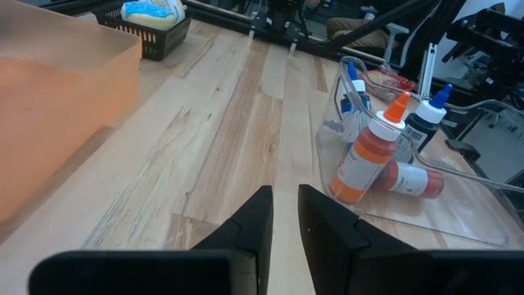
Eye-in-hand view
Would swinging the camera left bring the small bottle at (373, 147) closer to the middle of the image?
no
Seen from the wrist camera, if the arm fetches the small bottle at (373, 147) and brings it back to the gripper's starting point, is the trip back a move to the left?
yes
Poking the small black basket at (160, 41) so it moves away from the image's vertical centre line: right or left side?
right
